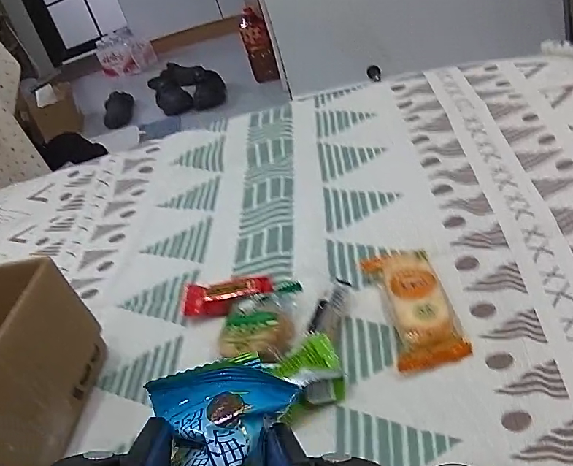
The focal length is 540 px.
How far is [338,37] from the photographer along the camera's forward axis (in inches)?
61.09

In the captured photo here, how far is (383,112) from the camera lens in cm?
58.9

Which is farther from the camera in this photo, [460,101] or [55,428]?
[460,101]

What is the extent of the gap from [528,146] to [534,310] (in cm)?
20.1

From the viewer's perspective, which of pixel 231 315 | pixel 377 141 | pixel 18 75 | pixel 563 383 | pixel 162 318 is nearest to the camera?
pixel 563 383

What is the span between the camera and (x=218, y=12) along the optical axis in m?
2.589

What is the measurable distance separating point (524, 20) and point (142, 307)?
1.510 m

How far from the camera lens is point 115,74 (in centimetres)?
251.4

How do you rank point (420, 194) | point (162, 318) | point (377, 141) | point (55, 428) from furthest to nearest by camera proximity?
point (377, 141) → point (420, 194) → point (162, 318) → point (55, 428)

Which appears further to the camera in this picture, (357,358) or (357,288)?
(357,288)

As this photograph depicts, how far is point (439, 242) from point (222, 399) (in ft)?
0.997

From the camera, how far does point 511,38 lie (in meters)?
1.498

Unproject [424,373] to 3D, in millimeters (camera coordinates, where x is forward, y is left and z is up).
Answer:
(311, -84, -82)

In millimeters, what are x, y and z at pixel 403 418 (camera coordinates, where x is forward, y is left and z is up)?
(290, -68, -103)

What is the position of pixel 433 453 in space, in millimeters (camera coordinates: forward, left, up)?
(266, -81, -114)

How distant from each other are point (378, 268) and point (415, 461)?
15.1cm

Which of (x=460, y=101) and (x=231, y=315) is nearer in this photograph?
(x=231, y=315)

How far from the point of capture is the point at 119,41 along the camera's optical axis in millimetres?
2450

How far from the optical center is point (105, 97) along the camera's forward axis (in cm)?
234.2

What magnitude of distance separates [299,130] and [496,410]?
0.403 m

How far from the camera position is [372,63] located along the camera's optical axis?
5.224ft

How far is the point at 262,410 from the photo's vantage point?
12.7 cm

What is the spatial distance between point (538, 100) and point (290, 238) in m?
0.310
